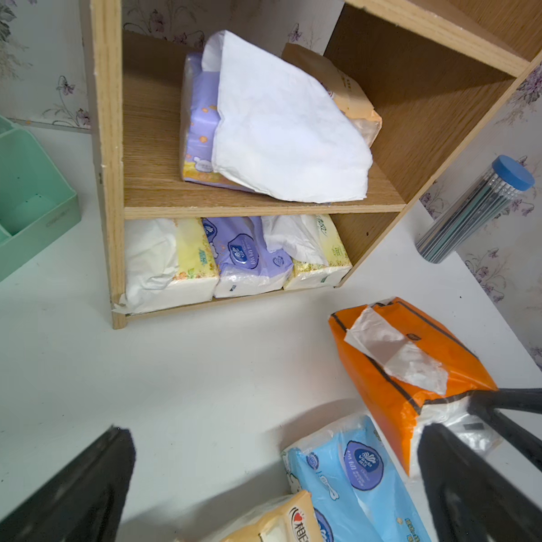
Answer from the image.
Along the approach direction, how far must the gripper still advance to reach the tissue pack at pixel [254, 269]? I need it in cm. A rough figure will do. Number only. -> 25
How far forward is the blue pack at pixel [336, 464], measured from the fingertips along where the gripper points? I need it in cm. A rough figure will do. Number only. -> 12
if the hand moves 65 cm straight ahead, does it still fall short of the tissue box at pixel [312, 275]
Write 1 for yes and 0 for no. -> 0
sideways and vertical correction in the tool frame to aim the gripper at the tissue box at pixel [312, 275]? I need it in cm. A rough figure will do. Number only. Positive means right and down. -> [+4, +10]
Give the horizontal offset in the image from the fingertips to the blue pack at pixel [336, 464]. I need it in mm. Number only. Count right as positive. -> +57
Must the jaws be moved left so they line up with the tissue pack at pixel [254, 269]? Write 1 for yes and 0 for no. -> 1
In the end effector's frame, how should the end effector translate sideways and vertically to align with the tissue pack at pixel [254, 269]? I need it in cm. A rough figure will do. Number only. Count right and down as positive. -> [-3, +7]
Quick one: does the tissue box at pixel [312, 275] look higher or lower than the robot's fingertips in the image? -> higher
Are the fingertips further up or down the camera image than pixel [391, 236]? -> down
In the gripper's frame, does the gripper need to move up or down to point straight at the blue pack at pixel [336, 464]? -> down
